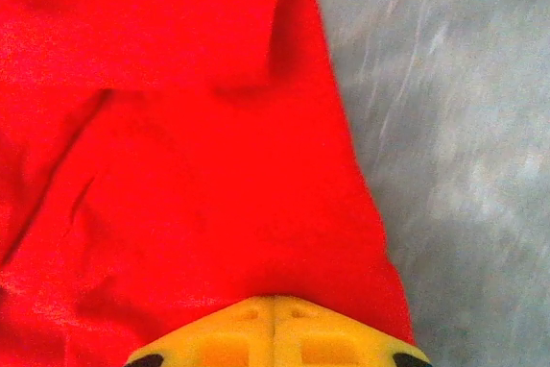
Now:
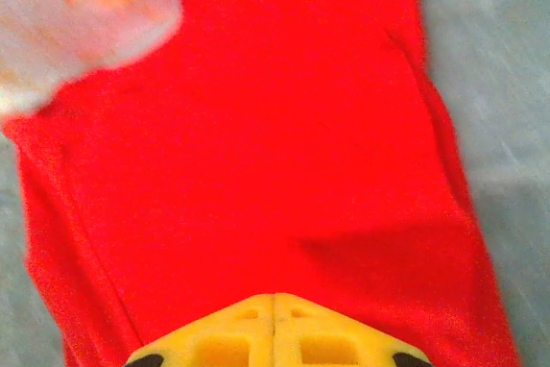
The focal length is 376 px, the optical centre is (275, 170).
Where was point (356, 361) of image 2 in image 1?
on the gripper
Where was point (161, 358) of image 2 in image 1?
on the gripper
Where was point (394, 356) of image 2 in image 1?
on the gripper
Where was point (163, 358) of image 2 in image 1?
on the gripper
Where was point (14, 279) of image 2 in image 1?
out of view
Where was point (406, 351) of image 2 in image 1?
on the gripper
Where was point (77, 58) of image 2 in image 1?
out of view
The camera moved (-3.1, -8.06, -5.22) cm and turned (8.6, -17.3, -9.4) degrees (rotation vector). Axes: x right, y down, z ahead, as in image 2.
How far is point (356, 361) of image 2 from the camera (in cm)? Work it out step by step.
Same point in image 1: it moves with the camera, so can't triangulate
Estimated depth: about 6.8 cm
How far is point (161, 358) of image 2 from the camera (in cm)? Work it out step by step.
Same point in image 1: it moves with the camera, so can't triangulate
Estimated depth: about 6.3 cm
